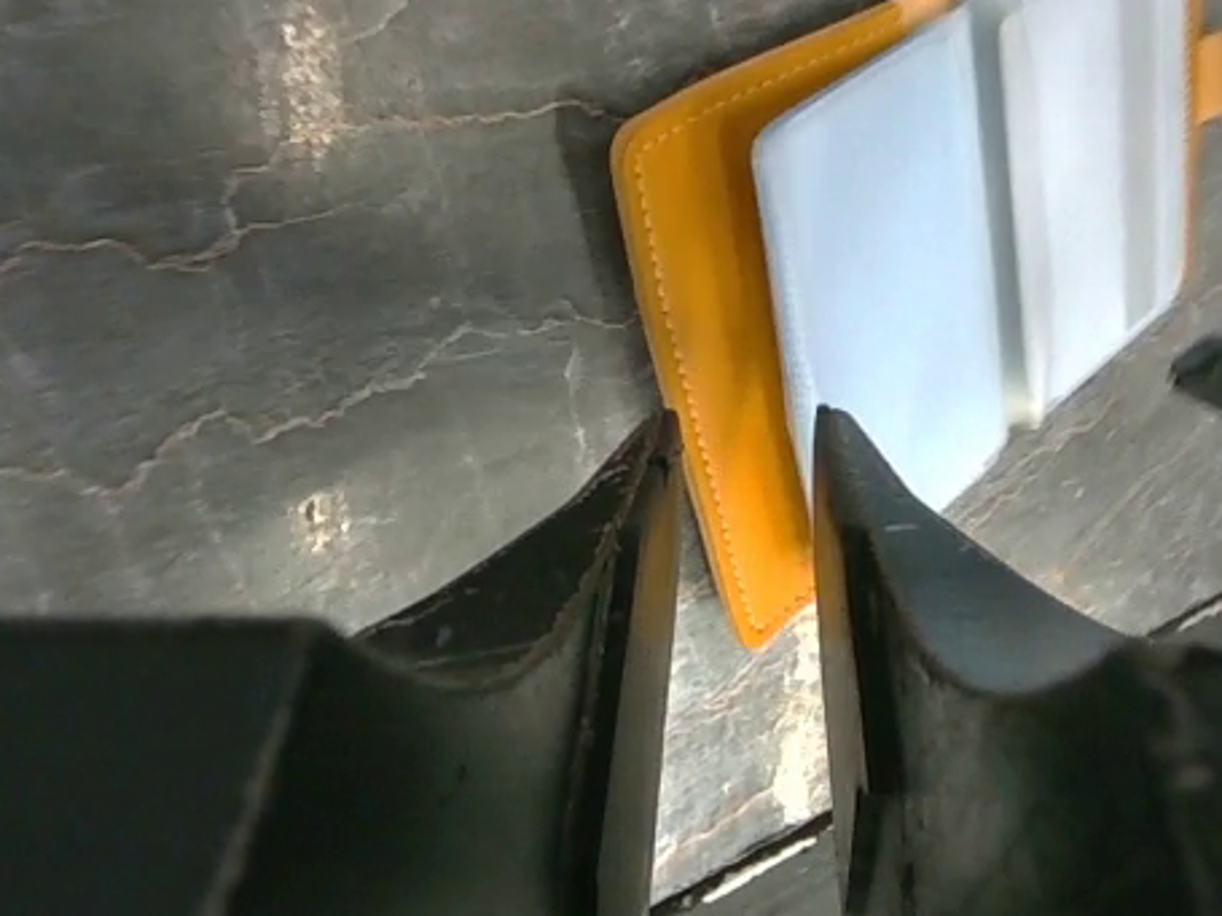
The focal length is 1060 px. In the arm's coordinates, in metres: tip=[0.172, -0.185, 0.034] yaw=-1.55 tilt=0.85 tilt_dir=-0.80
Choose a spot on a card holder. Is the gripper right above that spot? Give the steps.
Card holder: pixel (683, 154)
Where the gripper would land: (648, 394)
Error right in the image ≈ 0.004 m
Error up in the image ≈ 0.039 m
Image right, in the arm's axes = (cos(yaw), sin(yaw)) = (cos(-1.55), sin(-1.55)) = (0.021, -1.000)
Image up, in the arm's axes = (-sin(yaw), cos(yaw)) = (1.000, 0.021)
Move = error right × image right + error up × image up = 0.004 × (0.021, -1.000) + 0.039 × (1.000, 0.021) = (0.039, -0.003) m
Target = tip + move = (0.172, -0.185) + (0.039, -0.003) = (0.211, -0.188) m
Length of the move = √(0.039² + (-0.003)²) = 0.039 m
Lined up (within 0.02 m)? 0.039 ≥ 0.02, so no
